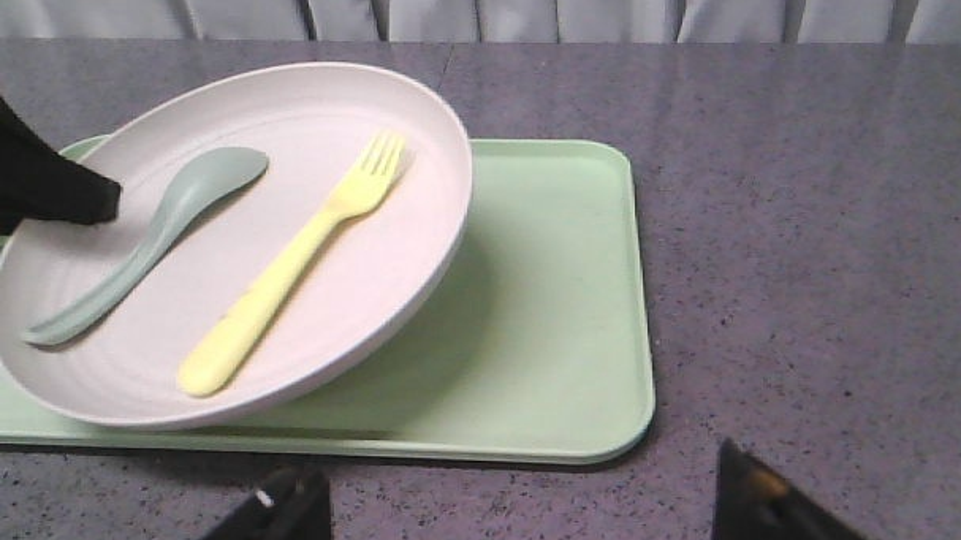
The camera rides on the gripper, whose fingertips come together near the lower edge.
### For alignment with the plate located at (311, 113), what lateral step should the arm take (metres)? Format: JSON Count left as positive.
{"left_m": 0.11}

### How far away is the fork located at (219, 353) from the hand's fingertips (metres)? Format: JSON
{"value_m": 0.26}

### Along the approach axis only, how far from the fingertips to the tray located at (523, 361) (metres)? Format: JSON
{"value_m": 0.24}

